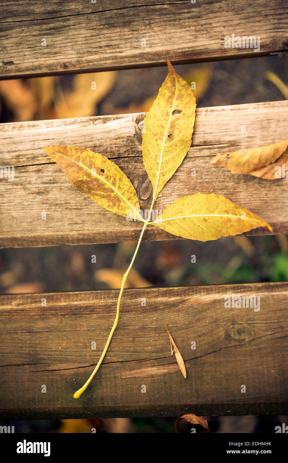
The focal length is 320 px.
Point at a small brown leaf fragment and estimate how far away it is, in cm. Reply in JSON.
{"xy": [177, 355], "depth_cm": 19.1}
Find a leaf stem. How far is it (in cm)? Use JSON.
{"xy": [117, 313], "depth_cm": 19.0}
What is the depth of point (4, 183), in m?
0.204
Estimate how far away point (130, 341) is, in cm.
19.3
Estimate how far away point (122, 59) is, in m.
0.198
